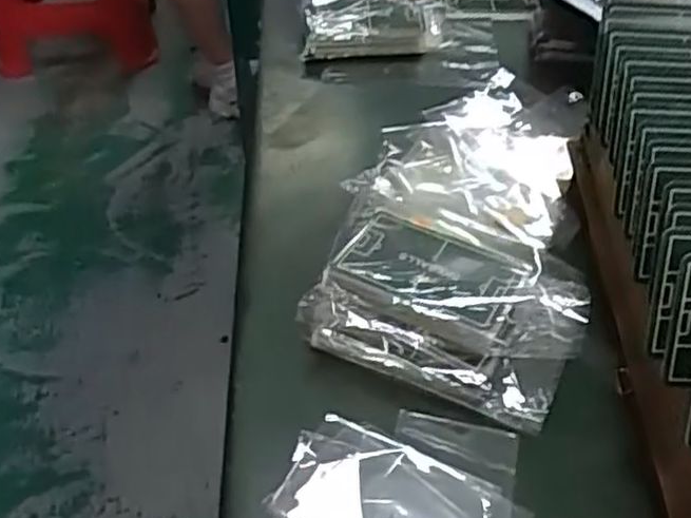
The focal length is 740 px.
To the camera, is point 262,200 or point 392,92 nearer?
point 262,200

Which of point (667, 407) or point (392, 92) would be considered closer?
point (667, 407)

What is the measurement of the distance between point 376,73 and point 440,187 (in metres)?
0.13

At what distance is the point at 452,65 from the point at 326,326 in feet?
0.93

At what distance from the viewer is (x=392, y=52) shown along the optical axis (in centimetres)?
57.9

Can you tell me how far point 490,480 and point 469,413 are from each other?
3.3cm

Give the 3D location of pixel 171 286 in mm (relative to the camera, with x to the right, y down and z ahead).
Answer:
(-342, 58, 1471)

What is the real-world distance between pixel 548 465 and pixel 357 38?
0.37 m

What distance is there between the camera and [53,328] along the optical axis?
55.05 inches

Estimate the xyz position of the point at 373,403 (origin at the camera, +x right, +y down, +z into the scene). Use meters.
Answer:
(0.014, 0.071, 0.352)

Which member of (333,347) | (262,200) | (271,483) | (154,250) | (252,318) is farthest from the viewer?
(154,250)

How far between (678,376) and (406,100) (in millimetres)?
309

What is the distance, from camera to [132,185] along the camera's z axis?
174.4cm

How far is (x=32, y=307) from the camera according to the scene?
1.39m

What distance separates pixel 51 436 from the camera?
121.2cm

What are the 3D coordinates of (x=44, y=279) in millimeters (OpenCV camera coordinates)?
(-599, 45, 1498)

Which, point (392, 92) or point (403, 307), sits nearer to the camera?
point (403, 307)

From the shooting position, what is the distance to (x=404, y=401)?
1.153 ft

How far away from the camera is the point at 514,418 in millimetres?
339

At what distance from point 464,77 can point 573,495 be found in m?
0.34

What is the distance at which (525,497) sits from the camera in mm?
319

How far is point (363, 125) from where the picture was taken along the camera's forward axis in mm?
518

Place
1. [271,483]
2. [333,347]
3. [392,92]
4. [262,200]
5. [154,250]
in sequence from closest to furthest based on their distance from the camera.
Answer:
[271,483]
[333,347]
[262,200]
[392,92]
[154,250]
